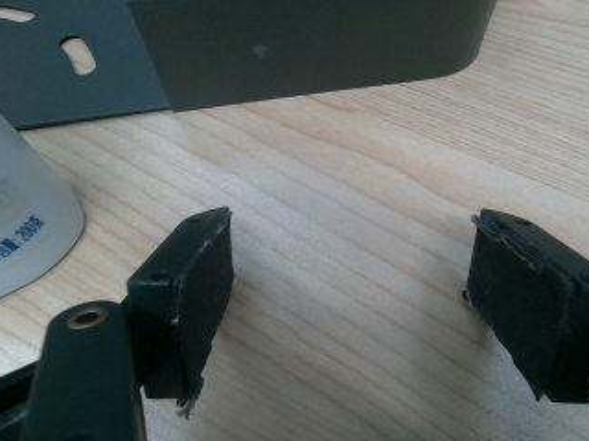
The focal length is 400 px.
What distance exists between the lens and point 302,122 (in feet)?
0.445

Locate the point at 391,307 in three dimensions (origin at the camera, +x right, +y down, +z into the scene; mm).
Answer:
(25, 23, 103)

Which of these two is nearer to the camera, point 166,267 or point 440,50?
point 166,267

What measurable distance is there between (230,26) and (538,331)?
0.104m

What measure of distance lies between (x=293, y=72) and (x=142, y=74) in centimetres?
5.9

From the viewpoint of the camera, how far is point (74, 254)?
0.377 feet

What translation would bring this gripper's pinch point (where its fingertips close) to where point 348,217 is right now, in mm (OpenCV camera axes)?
(2, -9, 5)

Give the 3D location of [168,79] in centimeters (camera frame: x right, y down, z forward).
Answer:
(-3.9, -4.4, 12.7)

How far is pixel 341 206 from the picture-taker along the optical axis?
0.389 ft

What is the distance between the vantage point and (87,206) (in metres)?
0.122

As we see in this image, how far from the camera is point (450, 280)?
0.347 ft

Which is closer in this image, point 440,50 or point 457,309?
point 457,309

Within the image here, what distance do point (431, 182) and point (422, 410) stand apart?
6.5cm

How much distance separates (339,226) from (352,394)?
4.5 cm

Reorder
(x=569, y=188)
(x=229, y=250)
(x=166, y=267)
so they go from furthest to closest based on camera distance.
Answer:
(x=569, y=188), (x=229, y=250), (x=166, y=267)

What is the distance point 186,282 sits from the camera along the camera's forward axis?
0.217 feet

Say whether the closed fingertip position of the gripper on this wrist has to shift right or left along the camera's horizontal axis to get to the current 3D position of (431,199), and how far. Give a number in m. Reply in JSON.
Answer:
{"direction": "right", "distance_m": 0.028}

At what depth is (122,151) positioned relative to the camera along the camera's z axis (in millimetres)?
132

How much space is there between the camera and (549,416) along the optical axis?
88 millimetres

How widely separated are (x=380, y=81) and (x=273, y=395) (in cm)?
10.7

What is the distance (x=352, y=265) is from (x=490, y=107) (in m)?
0.079

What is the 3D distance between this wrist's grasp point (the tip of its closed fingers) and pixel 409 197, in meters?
0.027

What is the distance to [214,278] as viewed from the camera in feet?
0.264

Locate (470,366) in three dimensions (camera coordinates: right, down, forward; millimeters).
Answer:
(43, 36, 95)

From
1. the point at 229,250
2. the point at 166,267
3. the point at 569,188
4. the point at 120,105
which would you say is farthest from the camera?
the point at 120,105

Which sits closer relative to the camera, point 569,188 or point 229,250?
point 229,250

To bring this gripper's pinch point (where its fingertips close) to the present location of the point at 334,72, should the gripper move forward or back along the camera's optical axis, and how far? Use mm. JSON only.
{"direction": "forward", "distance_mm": 21}
